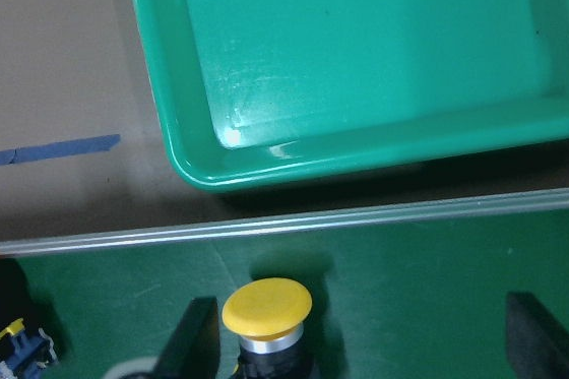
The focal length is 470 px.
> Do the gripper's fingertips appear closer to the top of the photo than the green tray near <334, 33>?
no
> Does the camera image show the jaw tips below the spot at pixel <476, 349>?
no
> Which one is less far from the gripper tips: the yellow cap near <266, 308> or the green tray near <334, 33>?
the yellow cap
